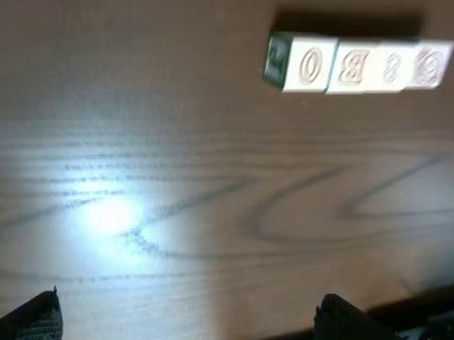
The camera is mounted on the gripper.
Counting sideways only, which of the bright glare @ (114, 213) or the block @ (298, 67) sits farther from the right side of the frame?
the bright glare
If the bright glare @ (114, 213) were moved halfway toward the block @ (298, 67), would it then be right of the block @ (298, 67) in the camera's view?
no
